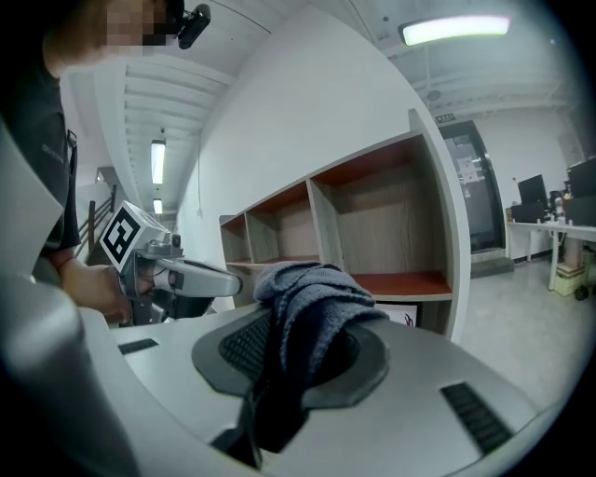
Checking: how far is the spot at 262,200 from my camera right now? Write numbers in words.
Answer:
Forty-five centimetres
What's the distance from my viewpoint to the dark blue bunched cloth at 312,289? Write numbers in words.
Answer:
Nine centimetres
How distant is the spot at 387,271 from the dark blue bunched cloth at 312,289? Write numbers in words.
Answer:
Thirty-four centimetres
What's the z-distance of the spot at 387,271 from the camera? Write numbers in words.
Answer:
Thirty-three centimetres
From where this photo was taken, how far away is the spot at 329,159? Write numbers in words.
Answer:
Forty-two centimetres
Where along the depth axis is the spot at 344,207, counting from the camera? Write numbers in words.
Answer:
Forty-one centimetres
